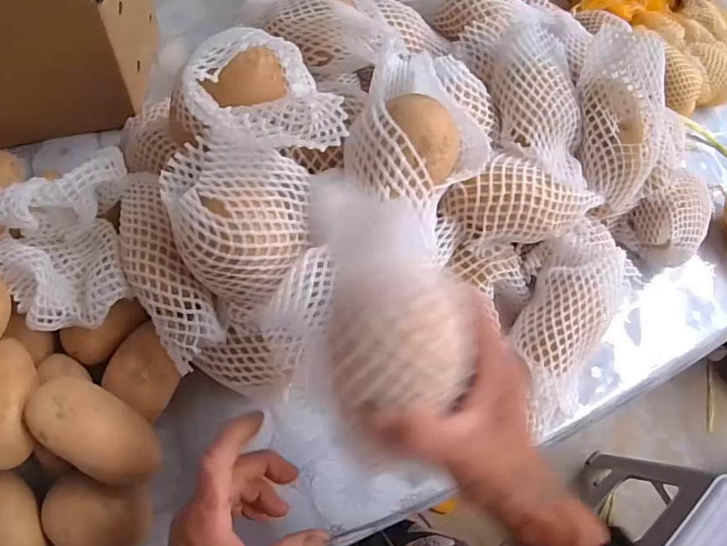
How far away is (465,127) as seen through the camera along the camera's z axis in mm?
368

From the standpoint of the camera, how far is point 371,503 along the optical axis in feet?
1.272

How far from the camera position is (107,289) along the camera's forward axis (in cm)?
34.8

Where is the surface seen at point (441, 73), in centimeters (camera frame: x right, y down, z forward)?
(6.1, -16.2, 39.5)

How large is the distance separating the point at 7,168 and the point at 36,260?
0.191 m

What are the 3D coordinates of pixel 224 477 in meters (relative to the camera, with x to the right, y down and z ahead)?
(-0.073, 0.104, 0.249)

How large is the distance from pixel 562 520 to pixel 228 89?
360 millimetres

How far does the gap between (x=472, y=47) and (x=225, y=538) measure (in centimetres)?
44.1

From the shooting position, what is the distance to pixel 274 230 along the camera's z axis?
0.341 m

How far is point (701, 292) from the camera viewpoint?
1.738 feet

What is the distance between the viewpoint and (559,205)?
0.392 metres

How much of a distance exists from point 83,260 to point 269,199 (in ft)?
0.530

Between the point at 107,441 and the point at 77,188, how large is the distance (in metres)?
0.170

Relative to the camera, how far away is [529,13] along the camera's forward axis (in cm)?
48.1

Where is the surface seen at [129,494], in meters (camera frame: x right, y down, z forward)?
(-0.174, 0.155, 0.327)

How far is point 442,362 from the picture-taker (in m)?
0.225

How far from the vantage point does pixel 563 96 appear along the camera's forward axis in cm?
40.4

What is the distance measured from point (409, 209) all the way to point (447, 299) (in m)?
0.122
